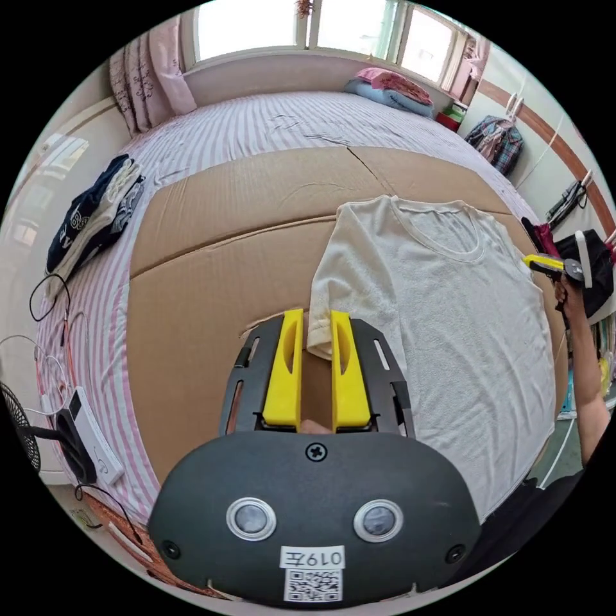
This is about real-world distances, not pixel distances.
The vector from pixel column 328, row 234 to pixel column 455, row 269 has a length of 22.1 cm.
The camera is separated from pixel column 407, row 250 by 24.2 cm.
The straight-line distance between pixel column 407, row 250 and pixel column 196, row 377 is 33.6 cm.
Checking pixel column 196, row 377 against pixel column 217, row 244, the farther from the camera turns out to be pixel column 217, row 244.
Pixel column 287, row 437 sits 5.0 cm from the camera.
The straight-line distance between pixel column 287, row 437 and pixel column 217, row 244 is 26.8 cm.
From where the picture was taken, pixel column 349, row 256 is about 23.1 cm away.
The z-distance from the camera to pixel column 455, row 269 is 23.9 cm.
